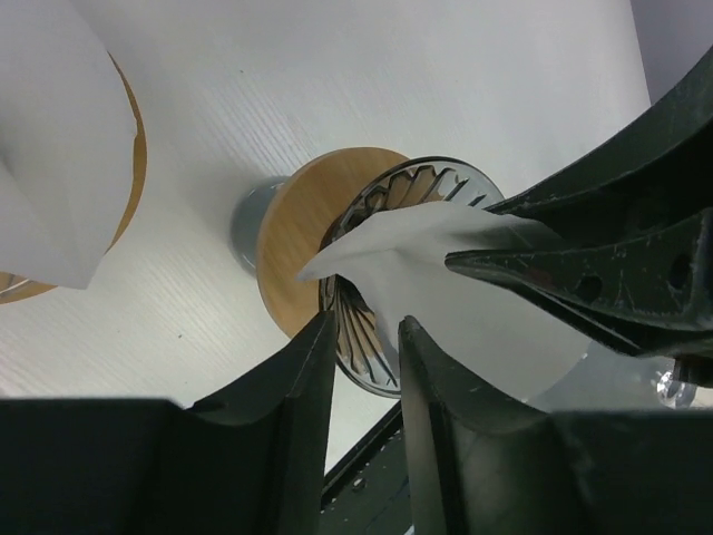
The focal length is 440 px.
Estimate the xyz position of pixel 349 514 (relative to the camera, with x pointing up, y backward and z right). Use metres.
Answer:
(-0.258, -0.453, -0.014)

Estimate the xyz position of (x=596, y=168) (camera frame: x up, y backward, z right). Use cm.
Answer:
(2.8, -12.4, 6.7)

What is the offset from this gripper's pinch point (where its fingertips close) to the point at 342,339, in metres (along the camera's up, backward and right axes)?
(-0.013, -0.046, -0.010)

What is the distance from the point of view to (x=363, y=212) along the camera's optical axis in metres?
0.175

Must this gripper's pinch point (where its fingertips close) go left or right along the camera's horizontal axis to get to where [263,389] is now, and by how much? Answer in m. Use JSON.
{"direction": "left", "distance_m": 0.020}

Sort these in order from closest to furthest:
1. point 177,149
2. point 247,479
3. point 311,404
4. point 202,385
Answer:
point 247,479, point 311,404, point 177,149, point 202,385

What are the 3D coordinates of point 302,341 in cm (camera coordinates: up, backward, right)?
(-1.9, -11.2, -1.5)

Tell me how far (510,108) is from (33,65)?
17.20 inches

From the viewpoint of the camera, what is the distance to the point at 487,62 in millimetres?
429

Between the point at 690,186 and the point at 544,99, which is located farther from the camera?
the point at 544,99

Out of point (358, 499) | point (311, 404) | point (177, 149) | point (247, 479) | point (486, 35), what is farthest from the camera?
point (358, 499)

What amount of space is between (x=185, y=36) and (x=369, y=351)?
0.251 m

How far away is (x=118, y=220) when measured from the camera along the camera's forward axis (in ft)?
0.370

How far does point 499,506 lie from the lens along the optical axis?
1.75 inches

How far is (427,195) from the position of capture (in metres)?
0.195

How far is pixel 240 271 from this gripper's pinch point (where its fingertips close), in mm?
223

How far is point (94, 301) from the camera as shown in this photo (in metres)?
0.301

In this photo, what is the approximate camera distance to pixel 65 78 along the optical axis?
110 mm

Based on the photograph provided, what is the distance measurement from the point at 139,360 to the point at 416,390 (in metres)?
0.297

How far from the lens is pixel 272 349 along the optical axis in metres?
0.377

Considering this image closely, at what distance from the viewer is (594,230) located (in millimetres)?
137

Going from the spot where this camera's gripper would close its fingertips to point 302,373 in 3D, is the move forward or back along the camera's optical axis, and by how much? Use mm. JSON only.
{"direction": "back", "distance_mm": 58}

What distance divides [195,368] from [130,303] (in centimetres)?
7.2

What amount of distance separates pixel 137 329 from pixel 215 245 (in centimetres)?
8.3

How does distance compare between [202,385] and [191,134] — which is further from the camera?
[202,385]

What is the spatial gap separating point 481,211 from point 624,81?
1.745 ft

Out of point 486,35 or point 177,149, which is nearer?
point 177,149
